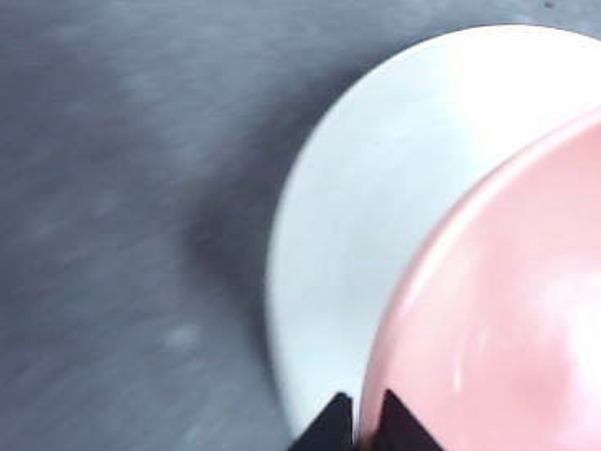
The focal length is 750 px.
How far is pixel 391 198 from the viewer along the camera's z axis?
26.9 cm

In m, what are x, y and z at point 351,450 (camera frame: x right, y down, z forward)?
(0.007, 0.032, 0.104)

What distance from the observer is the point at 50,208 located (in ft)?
0.833

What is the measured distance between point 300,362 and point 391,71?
0.106 m

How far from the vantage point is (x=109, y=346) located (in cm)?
24.6

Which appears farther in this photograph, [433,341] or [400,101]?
[400,101]

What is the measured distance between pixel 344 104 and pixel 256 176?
1.65 inches

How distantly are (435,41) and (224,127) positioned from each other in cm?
8.2

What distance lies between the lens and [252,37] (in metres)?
0.283

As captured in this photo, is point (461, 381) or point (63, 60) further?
point (63, 60)

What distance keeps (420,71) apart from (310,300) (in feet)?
0.304

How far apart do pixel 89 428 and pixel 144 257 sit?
0.057 m

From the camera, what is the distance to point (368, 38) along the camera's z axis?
29.3 cm

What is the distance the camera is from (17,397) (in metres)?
0.237

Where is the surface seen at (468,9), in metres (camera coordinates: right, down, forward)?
(0.069, -0.089, 0.305)

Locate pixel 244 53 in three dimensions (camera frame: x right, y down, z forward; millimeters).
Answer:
(-20, -64, 281)

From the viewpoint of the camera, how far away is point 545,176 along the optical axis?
13.8 cm

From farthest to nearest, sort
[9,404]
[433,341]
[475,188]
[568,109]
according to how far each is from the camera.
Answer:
[568,109] → [9,404] → [433,341] → [475,188]

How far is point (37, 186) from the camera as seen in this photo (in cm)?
25.5

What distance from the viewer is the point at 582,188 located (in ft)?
0.468

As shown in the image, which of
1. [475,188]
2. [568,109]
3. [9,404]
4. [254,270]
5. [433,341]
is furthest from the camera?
[568,109]

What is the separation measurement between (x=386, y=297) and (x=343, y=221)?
0.101 ft
